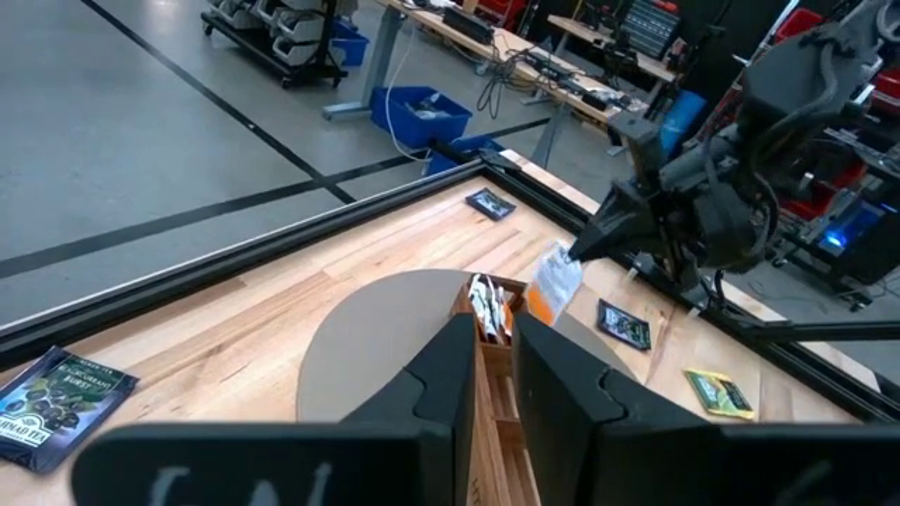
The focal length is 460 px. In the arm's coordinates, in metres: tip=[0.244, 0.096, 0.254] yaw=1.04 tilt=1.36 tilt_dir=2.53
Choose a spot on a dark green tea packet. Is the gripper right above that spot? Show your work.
Dark green tea packet: pixel (66, 392)
Spot straight below the gripper: below the picture
Offset right in the picture ≈ -0.197 m
Offset up in the picture ≈ 0.124 m
Picture right, in the arm's axes = (cos(yaw), sin(yaw)) = (cos(1.04), sin(1.04)) = (0.506, 0.862)
Picture up, in the arm's axes = (-sin(yaw), cos(yaw)) = (-0.862, 0.506)
Move = offset right × picture right + offset up × picture up = -0.197 × (0.506, 0.862) + 0.124 × (-0.862, 0.506) = (-0.207, -0.107) m
Goal = tip + move = (0.244, 0.096) + (-0.207, -0.107) = (0.037, -0.011) m
Distance to move = √((-0.207)² + (-0.107)²) = 0.233 m
Lined up (within 0.02 m)? 0.233 ≥ 0.02, so no
